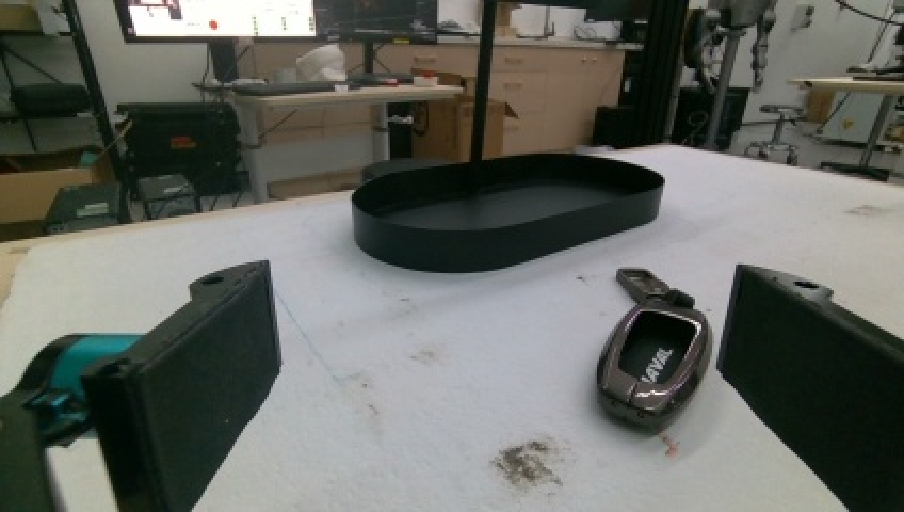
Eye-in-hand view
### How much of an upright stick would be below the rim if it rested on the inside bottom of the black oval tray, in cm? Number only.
2.9

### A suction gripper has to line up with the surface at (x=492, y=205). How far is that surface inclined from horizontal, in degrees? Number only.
1

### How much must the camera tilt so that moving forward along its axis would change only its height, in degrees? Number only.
66

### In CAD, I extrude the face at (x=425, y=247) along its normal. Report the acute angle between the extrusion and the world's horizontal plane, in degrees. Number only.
2

